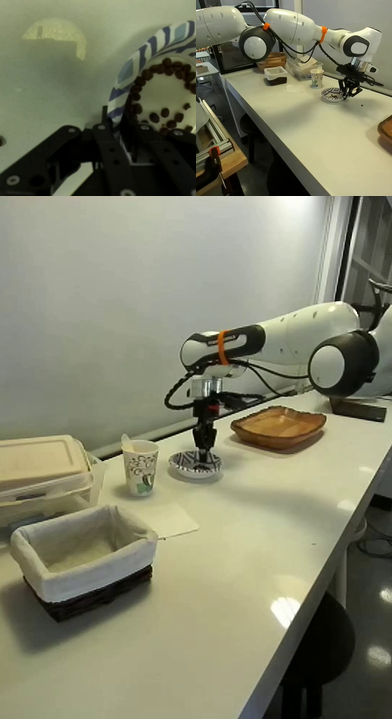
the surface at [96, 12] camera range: 16.3 centimeters
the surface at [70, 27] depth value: 15.8 centimeters
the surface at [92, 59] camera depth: 17.0 centimeters
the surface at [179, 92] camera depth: 18.9 centimeters
